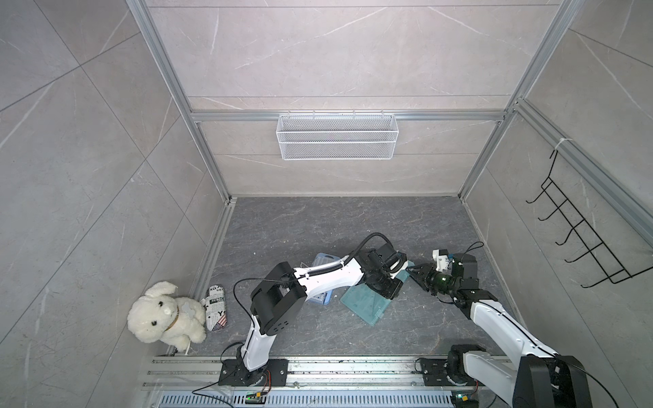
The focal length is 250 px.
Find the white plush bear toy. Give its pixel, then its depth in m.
(157, 315), 0.692 m
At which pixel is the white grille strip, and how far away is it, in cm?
(170, 399), 71.3 cm
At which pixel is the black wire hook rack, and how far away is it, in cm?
(615, 272), 59.3 cm
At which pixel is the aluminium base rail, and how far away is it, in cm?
(163, 371), 76.5 cm
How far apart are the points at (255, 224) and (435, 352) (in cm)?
85.4
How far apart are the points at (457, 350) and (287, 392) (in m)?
0.50
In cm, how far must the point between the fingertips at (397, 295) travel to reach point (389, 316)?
9.6
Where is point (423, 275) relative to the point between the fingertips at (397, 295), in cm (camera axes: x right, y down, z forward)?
6.0, -8.2, -7.2
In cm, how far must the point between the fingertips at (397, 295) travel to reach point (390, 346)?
16.2
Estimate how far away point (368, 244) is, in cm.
67.6
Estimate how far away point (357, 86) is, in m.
0.86
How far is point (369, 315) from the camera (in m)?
0.80
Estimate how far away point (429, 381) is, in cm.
73.5
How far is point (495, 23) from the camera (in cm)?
73.7
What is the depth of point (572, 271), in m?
0.72
